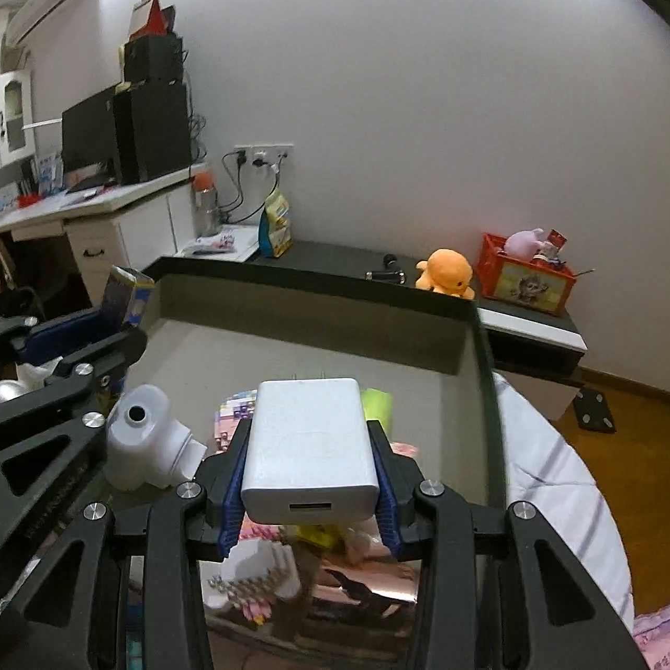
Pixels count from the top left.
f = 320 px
Query: Would someone who claims the red toy box seen at (506, 278) lies right of the image centre be mistaken?
Result: no
Query: If we cropped this photo down to only its left half, would the part of the red toy box seen at (506, 278) still be in it?
Result: no
